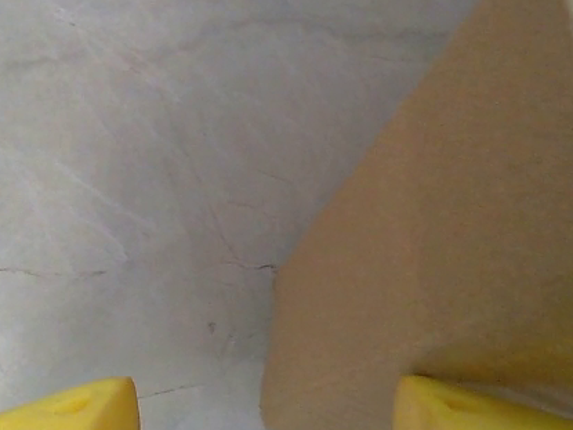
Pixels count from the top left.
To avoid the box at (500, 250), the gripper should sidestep left.
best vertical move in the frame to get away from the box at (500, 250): down
